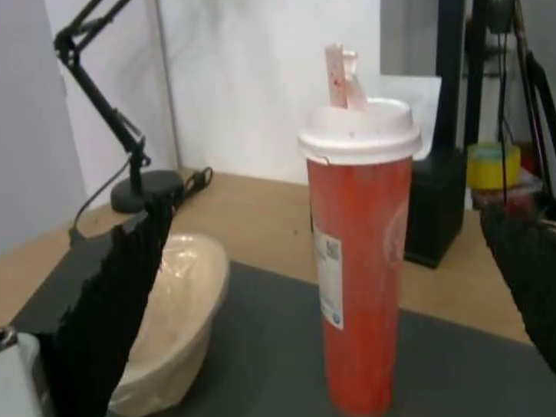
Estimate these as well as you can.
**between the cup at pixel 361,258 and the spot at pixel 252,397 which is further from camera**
spot at pixel 252,397

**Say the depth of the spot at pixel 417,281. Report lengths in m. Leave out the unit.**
0.458

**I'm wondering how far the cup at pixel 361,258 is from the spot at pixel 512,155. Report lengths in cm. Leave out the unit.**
70.5

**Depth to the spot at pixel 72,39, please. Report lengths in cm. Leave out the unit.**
77.0

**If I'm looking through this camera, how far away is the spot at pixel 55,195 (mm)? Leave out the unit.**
1107

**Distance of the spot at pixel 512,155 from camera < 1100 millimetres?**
yes

